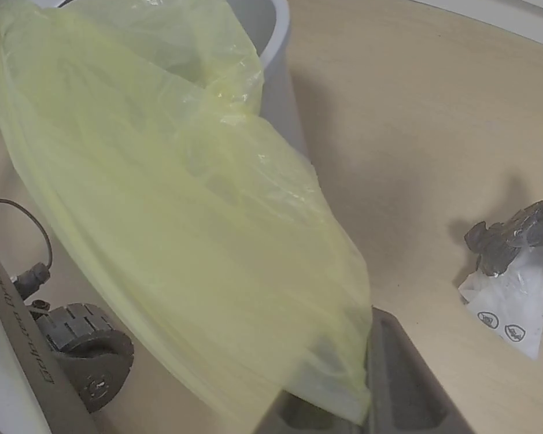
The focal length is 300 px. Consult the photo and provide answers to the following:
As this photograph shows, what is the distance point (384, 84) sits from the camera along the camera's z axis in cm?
42.5

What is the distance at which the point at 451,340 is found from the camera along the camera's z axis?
27.9cm

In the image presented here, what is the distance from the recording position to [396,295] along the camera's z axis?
0.316m

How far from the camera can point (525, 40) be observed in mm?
364

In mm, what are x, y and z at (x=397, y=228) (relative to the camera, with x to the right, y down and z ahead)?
(151, 17, 344)

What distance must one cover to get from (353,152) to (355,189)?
0.059 meters

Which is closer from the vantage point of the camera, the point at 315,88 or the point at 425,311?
the point at 425,311

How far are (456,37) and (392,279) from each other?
1.512ft

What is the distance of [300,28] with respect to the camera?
53.4 centimetres

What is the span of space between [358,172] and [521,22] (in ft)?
1.461

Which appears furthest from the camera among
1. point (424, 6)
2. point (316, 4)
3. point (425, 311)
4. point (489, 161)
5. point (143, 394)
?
point (316, 4)

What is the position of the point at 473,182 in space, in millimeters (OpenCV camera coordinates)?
(259, -38, 327)

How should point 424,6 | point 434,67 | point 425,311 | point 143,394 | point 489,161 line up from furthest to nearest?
1. point 424,6
2. point 434,67
3. point 143,394
4. point 489,161
5. point 425,311

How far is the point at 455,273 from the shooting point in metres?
0.301

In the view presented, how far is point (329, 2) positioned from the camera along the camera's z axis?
0.548 metres

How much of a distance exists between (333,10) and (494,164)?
468mm

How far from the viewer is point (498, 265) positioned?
225mm

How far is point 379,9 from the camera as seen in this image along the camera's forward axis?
49.7 cm

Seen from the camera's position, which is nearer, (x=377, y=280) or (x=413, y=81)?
(x=377, y=280)

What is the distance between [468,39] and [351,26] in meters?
0.235

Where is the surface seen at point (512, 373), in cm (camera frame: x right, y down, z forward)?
(24.0, 18.4, 24.2)

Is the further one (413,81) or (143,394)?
(413,81)

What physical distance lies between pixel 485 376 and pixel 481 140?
306 mm
